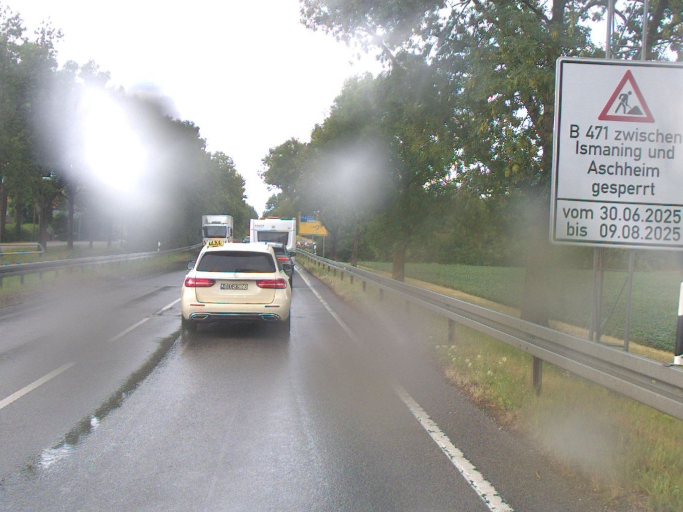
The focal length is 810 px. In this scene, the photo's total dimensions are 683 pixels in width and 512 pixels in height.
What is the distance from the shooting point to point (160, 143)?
208ft

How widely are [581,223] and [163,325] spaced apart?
7.46 metres

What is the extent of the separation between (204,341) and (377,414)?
5787 millimetres

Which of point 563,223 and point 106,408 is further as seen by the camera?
point 563,223

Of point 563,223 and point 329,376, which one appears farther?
point 563,223

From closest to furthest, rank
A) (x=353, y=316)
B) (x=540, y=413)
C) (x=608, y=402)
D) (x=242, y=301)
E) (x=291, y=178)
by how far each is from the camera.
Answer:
1. (x=540, y=413)
2. (x=608, y=402)
3. (x=242, y=301)
4. (x=353, y=316)
5. (x=291, y=178)

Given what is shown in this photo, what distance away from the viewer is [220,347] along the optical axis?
1219 cm

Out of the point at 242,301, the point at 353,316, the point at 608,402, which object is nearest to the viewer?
the point at 608,402

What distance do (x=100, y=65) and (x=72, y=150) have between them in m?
8.57

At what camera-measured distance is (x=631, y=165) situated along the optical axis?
37.4ft

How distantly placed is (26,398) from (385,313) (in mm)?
9018

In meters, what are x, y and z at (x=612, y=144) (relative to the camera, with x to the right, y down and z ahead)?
(3.69, -1.45, 11.20)

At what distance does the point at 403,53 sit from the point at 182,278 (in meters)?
6.75

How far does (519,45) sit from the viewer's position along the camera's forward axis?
12.6m

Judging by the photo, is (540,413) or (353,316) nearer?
(540,413)

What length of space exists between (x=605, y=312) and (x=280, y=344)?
24.5m

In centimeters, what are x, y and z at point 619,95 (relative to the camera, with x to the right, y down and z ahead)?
(386, -214, 1139)

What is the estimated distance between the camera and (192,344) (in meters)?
12.3

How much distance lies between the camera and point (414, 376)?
9366 mm

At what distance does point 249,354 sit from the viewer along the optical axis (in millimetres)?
10912

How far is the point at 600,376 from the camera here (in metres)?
6.43

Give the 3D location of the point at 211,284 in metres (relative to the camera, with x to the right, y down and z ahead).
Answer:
(-2.03, 0.42, 12.53)

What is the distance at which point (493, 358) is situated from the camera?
11102mm
